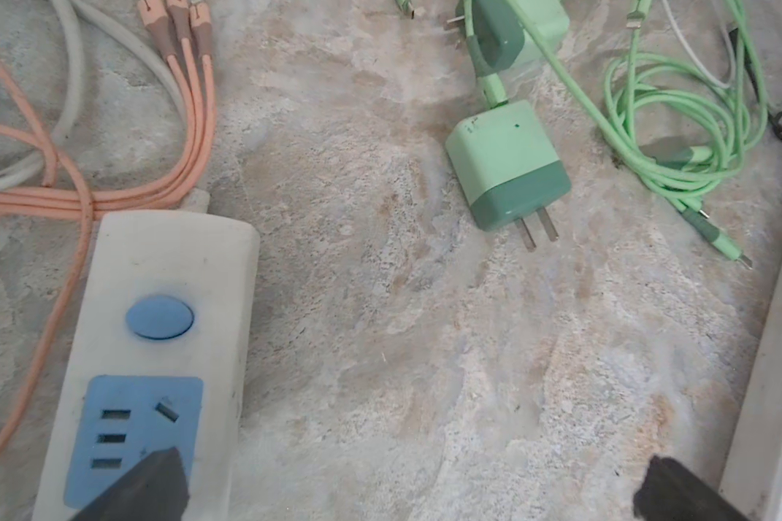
Q: Imagine wiping the image blank with a sideways stroke beginning at the right border. Does the white adapter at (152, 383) vanish ahead of the centre point?
A: No
Q: From the camera's view, would pushing the white adapter on its right side make it slide toward the plug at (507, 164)?
A: No
Q: If the image gets a direction arrow showing which way the gripper must move to reach the plug, does it point right or left?
A: Right
